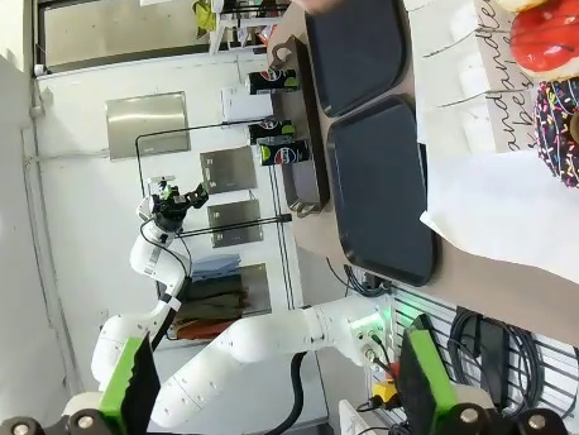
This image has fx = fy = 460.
So how far away from us is point 175,115 in this picture in m?
I'd estimate 3.50 meters.
Between point 4,46 and point 359,17, which is further from where the shot was taken?
Point 4,46 sits farther back.
Give me the range from the camera to point 114,306. Answer in m.
Maybe 3.64 meters.
Based on this photo, what's the distance between point 359,17 and point 259,259 in m?
Around 3.25 meters.
Where along the depth axis is point 259,259, counting from the camera in m?
The depth is 3.78 meters.
How far off is point 33,170 from whoever took this picture in m?
I'd say 3.28 meters.
